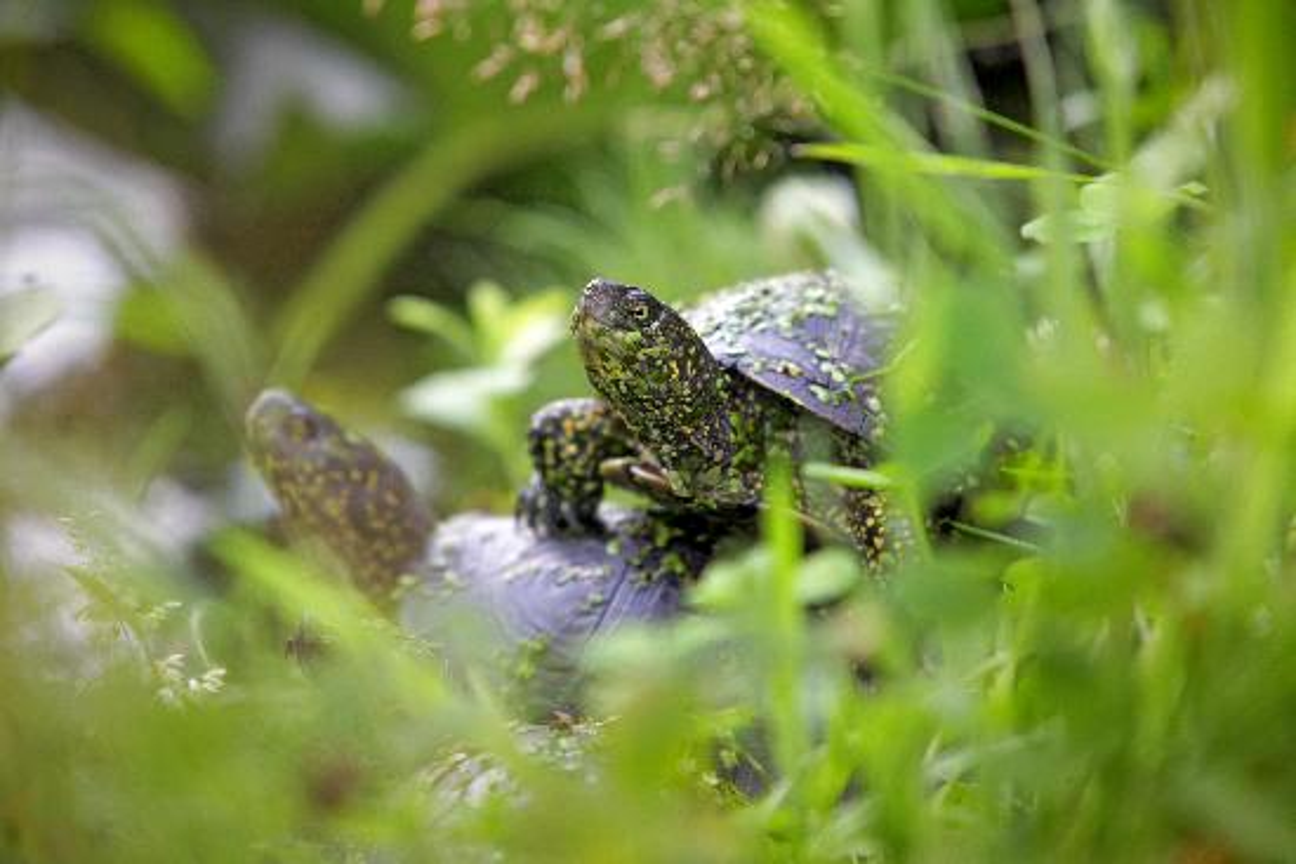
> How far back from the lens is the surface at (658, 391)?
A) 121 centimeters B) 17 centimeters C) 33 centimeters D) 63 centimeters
D) 63 centimeters
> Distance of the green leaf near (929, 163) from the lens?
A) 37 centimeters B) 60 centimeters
B) 60 centimeters
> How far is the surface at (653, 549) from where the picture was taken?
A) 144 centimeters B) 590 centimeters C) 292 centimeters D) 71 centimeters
D) 71 centimeters
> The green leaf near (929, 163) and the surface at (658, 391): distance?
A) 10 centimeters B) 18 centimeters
A) 10 centimeters
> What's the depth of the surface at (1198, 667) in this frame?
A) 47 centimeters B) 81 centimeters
A) 47 centimeters
